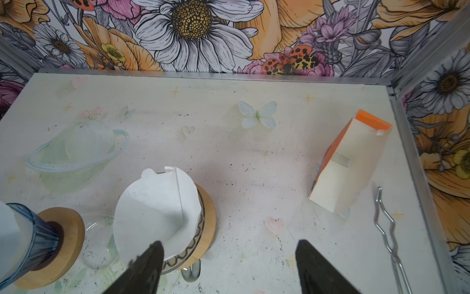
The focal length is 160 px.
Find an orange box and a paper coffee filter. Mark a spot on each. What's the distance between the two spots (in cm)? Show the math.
Orange box: pixel (338, 197), depth ≈ 31.5 cm
Paper coffee filter: pixel (157, 212), depth ≈ 24.0 cm
Gap across the image ≈ 31.3 cm
Depth gap = 31.5 − 24.0 = 7.5 cm
Total distance = √(gap across the image² + depth gap²) = √(31.3² + 7.5²) = 32.2 cm
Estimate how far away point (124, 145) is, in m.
0.434
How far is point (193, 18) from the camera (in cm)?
39.5
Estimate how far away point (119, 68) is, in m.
0.566
